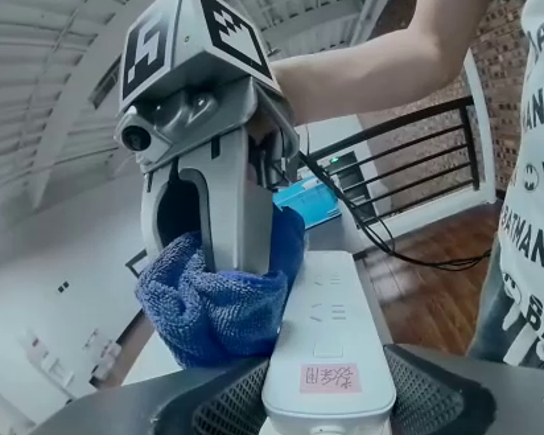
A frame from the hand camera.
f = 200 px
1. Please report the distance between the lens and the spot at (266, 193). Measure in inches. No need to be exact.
~5 inches
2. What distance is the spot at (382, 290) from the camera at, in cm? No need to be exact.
~110 centimeters
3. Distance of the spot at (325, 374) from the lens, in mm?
~54 millimeters
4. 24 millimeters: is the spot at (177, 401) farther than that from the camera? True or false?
true
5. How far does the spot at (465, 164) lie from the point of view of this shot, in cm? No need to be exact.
~122 centimeters
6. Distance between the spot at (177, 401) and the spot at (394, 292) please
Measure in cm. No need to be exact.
~132 centimeters
